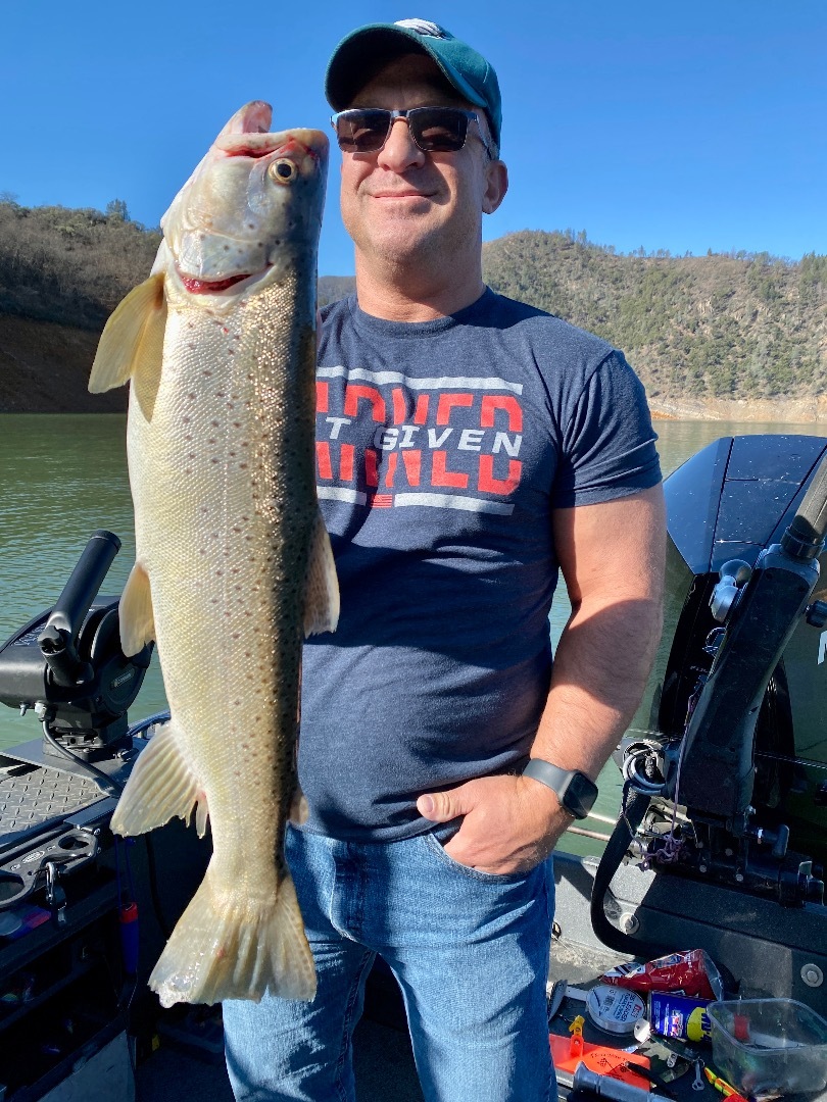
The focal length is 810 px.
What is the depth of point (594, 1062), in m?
2.650
